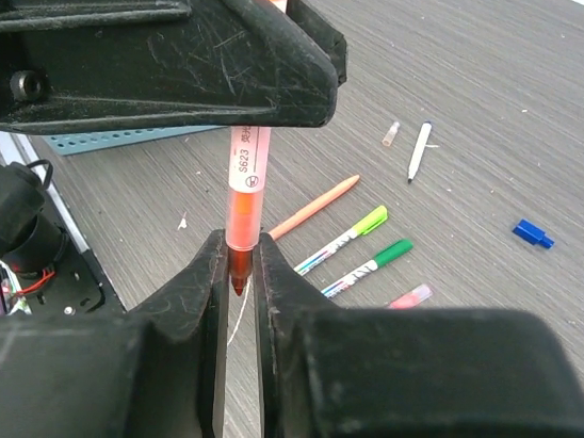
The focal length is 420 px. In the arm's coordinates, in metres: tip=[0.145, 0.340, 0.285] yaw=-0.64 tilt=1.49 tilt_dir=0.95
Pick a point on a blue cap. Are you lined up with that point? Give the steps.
Blue cap: pixel (525, 230)
Spot straight below the gripper: (238, 237)
Gap right in the image ≈ 0.236 m
Gap up in the image ≈ 0.125 m
Image right, in the arm's axes = (cos(yaw), sin(yaw)) = (cos(-0.64), sin(-0.64)) = (0.802, -0.597)
Image up, in the arm's axes = (-sin(yaw), cos(yaw)) = (0.597, 0.802)
Move = gap right × image right + gap up × image up = 0.236 × (0.802, -0.597) + 0.125 × (0.597, 0.802) = (0.264, -0.041) m
Target = tip + move = (0.145, 0.340) + (0.264, -0.041) = (0.409, 0.299) m
Length of the move = √(0.264² + (-0.041)²) = 0.267 m
Lined up (within 0.02 m)? 0.267 ≥ 0.02, so no
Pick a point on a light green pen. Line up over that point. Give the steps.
Light green pen: pixel (376, 216)
Spot straight below the gripper: (238, 237)
Gap right in the image ≈ 0.101 m
Gap up in the image ≈ 0.152 m
Image right, in the arm's axes = (cos(yaw), sin(yaw)) = (cos(-0.64), sin(-0.64)) = (0.802, -0.597)
Image up, in the arm's axes = (-sin(yaw), cos(yaw)) = (0.597, 0.802)
Move = gap right × image right + gap up × image up = 0.101 × (0.802, -0.597) + 0.152 × (0.597, 0.802) = (0.172, 0.062) m
Target = tip + move = (0.145, 0.340) + (0.172, 0.062) = (0.317, 0.402) m
Length of the move = √(0.172² + 0.062²) = 0.183 m
Lined up already (within 0.02 m)? 0.183 ≥ 0.02, so no
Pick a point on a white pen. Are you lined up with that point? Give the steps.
White pen: pixel (424, 133)
Spot straight below the gripper: (238, 237)
Gap right in the image ≈ 0.173 m
Gap up in the image ≈ 0.257 m
Image right, in the arm's axes = (cos(yaw), sin(yaw)) = (cos(-0.64), sin(-0.64)) = (0.802, -0.597)
Image up, in the arm's axes = (-sin(yaw), cos(yaw)) = (0.597, 0.802)
Move = gap right × image right + gap up × image up = 0.173 × (0.802, -0.597) + 0.257 × (0.597, 0.802) = (0.292, 0.103) m
Target = tip + move = (0.145, 0.340) + (0.292, 0.103) = (0.437, 0.443) m
Length of the move = √(0.292² + 0.103²) = 0.310 m
Lined up (within 0.02 m)? 0.310 ≥ 0.02, so no
